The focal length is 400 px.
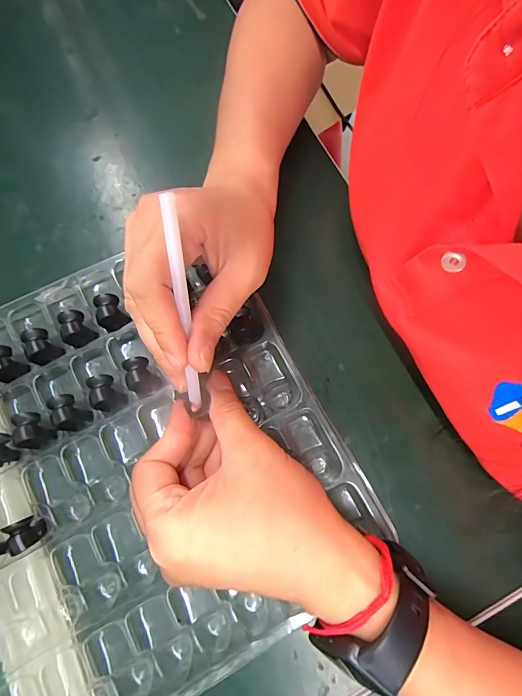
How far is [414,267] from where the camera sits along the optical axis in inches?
8.69

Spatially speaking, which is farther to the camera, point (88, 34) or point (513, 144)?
point (88, 34)

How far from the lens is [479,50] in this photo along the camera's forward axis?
0.141 m

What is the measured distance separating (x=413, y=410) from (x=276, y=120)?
0.225m

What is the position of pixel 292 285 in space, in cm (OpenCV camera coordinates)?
(2.5, -4.9, 31.3)

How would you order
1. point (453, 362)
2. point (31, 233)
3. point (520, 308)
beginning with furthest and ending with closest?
point (31, 233) > point (453, 362) > point (520, 308)

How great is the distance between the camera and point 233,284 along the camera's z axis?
206 millimetres

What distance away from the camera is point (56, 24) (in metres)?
0.446

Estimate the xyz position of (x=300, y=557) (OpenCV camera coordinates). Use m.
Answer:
(0.017, 0.088, 0.171)

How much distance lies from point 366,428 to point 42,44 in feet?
1.774

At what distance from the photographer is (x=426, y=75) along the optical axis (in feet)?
0.634

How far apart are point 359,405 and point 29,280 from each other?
26.7cm

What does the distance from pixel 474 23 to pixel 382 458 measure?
0.771 ft

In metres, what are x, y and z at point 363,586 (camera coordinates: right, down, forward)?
(0.042, 0.099, 0.168)

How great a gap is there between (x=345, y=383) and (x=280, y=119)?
0.195 metres

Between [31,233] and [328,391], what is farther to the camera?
[31,233]

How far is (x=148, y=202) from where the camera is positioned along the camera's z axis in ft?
0.634

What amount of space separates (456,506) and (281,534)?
149 millimetres

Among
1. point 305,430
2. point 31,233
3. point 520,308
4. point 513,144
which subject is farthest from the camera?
point 31,233

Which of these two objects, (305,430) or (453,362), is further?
(305,430)

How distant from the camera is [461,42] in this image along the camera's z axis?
17.4cm

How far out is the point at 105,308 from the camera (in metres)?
0.263

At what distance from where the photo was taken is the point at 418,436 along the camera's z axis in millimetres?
268
